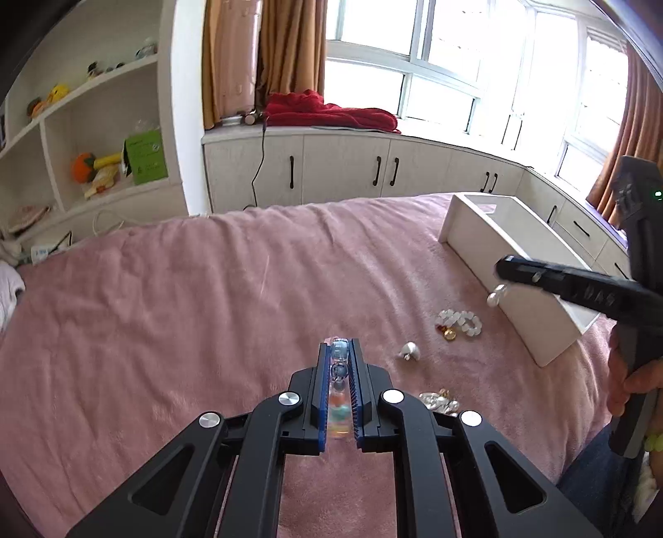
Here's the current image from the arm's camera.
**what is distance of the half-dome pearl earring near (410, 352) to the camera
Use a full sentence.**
As far as I can tell, the half-dome pearl earring near (410, 352) is 10.6 in from the camera.

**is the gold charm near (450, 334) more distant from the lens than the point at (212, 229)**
no

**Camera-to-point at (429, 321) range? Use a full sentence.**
Seen from the camera, the point at (429, 321) lies at a depth of 12.2 in.

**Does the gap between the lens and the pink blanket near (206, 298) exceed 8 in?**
yes

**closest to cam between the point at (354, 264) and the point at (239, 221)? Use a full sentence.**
Between the point at (354, 264) and the point at (239, 221), the one that comes first in depth is the point at (354, 264).

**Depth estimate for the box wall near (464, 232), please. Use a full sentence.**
The box wall near (464, 232) lies at roughly 14.8 in from the camera.

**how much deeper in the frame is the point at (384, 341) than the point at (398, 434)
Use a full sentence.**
Depth-wise, the point at (384, 341) exceeds the point at (398, 434) by 8.7 in.

